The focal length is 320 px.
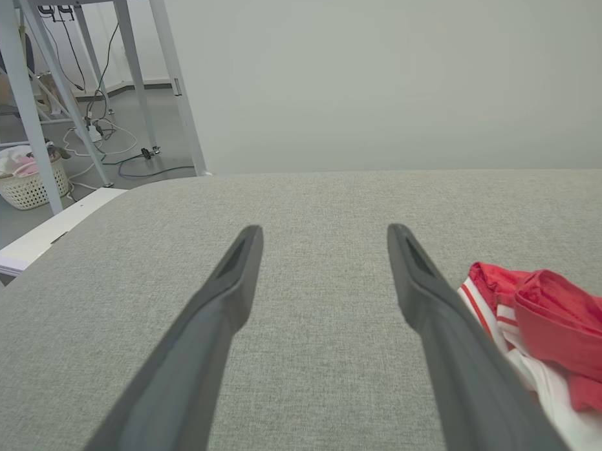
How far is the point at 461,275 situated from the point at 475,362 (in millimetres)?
221

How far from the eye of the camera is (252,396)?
0.663 ft

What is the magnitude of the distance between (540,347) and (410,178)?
0.28 meters

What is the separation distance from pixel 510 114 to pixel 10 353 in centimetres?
77.2

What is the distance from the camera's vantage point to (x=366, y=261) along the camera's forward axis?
283 mm

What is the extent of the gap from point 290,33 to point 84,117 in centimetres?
217.8

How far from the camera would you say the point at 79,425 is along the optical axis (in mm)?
199

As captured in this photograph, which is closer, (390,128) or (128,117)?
(390,128)

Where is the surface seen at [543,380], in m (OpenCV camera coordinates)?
(0.134, 0.086, 0.167)

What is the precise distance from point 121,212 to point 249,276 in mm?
400

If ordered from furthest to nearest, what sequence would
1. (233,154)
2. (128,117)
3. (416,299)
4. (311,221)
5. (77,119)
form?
(128,117) > (77,119) > (233,154) > (311,221) > (416,299)

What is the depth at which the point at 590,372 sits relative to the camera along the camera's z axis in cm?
15.5

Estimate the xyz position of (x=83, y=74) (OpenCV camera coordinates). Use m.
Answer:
(-1.613, -1.123, 2.297)

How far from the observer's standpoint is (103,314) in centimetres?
26.9

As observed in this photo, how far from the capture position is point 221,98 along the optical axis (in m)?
0.65

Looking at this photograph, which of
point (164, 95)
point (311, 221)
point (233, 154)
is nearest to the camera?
point (311, 221)

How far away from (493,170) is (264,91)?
1.455 feet

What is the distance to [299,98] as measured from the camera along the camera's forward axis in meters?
0.62

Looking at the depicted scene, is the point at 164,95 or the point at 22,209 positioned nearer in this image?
the point at 22,209

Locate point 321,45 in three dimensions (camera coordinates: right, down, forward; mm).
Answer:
(37, -330, 559)

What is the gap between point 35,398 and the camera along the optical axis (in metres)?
0.22

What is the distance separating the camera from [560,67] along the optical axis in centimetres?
51.0
